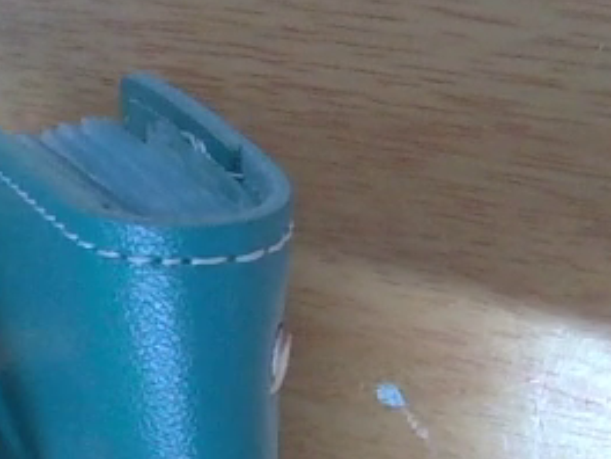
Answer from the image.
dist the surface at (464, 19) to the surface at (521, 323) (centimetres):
4
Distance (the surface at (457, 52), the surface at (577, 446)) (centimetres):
6
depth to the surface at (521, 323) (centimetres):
13
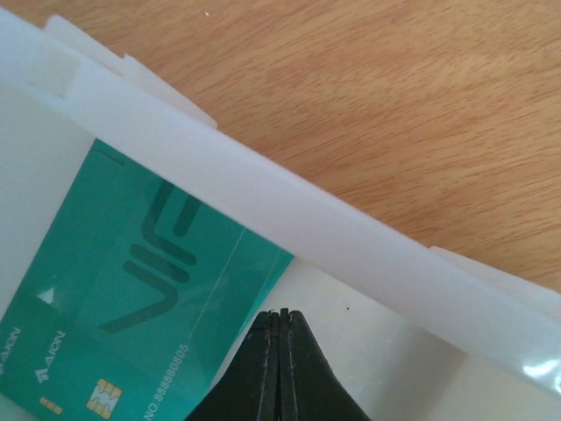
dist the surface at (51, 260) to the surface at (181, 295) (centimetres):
4
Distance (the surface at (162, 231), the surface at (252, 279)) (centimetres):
3
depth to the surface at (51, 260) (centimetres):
11
